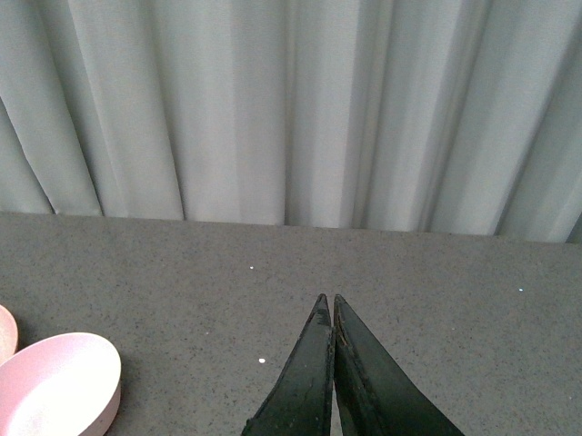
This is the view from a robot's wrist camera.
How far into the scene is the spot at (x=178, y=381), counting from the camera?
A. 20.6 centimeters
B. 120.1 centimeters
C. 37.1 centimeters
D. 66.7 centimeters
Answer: C
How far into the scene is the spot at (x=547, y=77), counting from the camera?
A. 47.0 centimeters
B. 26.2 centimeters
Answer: A
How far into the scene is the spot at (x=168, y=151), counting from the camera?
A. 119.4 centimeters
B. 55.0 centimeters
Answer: B
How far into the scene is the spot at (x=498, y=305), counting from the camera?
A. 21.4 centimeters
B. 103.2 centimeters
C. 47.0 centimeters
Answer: C
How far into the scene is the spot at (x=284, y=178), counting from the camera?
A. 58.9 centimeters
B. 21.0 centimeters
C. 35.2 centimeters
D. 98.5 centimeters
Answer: A
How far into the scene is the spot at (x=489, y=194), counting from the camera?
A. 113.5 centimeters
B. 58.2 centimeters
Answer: B
